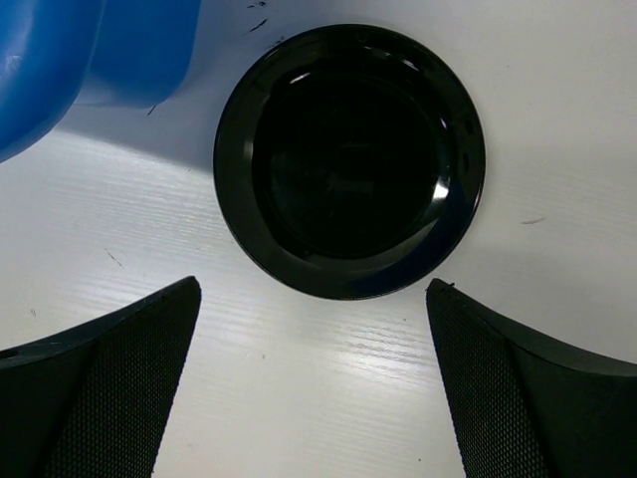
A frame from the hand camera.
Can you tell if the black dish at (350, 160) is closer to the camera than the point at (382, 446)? Yes.
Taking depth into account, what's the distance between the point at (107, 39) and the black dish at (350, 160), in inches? 5.1
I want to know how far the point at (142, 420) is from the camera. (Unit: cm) 10.4
